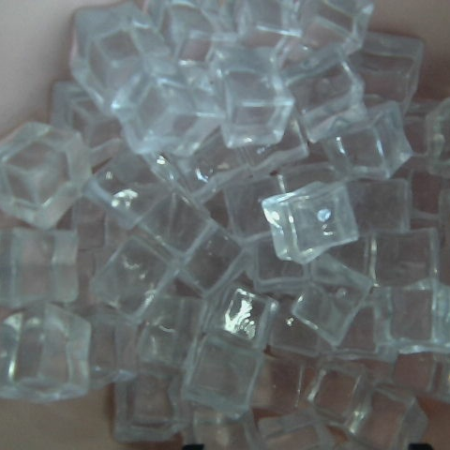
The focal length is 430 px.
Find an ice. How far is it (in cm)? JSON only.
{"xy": [36, 171], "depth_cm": 13.0}
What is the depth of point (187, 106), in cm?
13.5
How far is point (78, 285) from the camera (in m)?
0.143
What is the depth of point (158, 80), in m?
0.131
